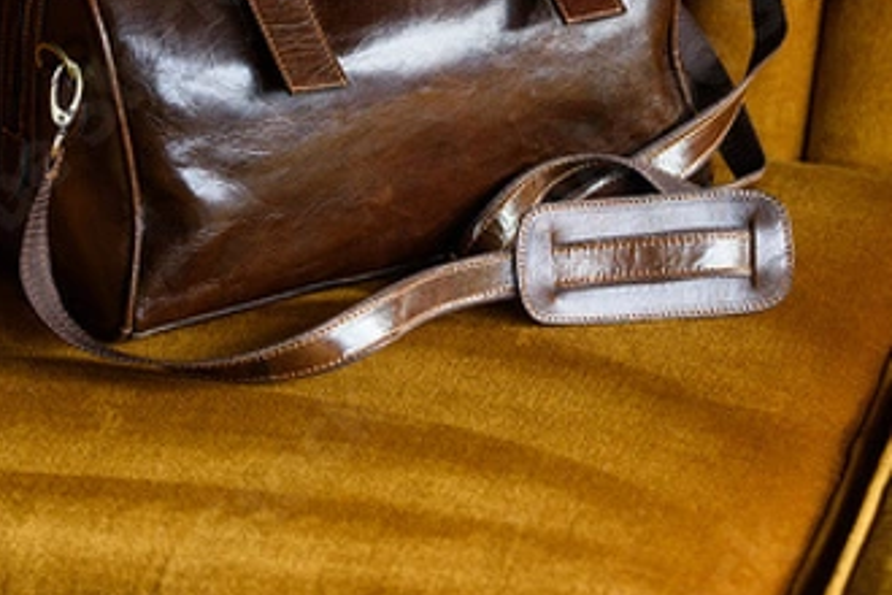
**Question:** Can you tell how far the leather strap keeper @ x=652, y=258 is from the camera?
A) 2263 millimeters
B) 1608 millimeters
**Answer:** B

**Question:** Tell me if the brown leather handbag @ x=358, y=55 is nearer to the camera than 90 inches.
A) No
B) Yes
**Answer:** B

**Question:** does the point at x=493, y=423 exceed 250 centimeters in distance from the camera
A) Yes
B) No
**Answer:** B

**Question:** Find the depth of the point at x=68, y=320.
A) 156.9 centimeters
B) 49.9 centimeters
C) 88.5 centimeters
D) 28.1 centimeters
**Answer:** A

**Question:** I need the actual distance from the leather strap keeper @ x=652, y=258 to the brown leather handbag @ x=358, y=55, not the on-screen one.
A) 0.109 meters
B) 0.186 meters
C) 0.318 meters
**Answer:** B

